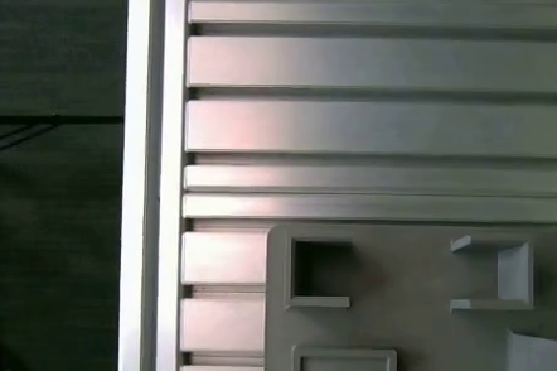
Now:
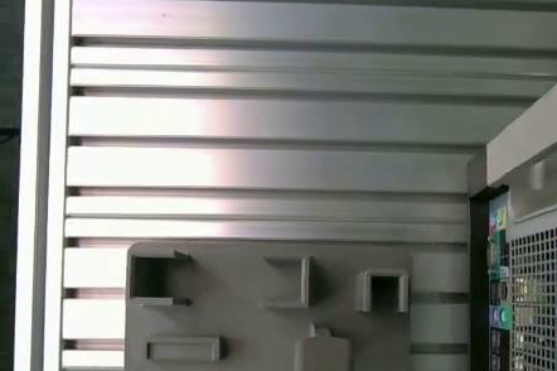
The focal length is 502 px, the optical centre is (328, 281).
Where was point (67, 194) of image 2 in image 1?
[185, 163]
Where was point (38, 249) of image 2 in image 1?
[149, 233]
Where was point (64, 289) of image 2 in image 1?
[182, 286]
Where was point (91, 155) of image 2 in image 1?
[216, 112]
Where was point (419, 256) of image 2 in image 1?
out of view
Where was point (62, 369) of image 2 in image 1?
out of view
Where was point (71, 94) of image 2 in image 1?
[189, 34]
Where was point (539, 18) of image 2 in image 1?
out of view
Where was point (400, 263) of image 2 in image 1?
out of view
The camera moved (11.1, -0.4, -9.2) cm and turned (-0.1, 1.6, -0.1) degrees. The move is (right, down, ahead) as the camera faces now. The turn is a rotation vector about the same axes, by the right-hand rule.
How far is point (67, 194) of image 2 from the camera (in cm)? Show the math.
Match in image 1: (185, 163)
Lens distortion: small
Without the rotation = (185, 163) rotated by (0.1, -1.6, 0.1) degrees = (170, 161)
Shift in x = 170 - 67 = 103 px
Pixels from centre = 170 - 328 = -158 px
Depth = (focal length * move right - pixels from centre * move ahead) / shift = (502 * 11.1 - (-158) * (-9.2)) / 103 = (5572.2 - 1453.6) / 103 = 4118.6 / 103 = 40.0 cm
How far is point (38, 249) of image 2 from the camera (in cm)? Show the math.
Match in image 1: (149, 233)
Lens distortion: small
Without the rotation = (149, 233) rotated by (0.1, -1.6, 0.1) degrees = (133, 231)
Shift in x = 133 - 38 = 95 px
Pixels from centre = 133 - 328 = -195 px
Depth = (focal length * move right - pixels from centre * move ahead) / shift = (502 * 11.1 - (-195) * (-9.2)) / 95 = (5572.2 - 1794) / 95 = 3778.2 / 95 = 39.8 cm
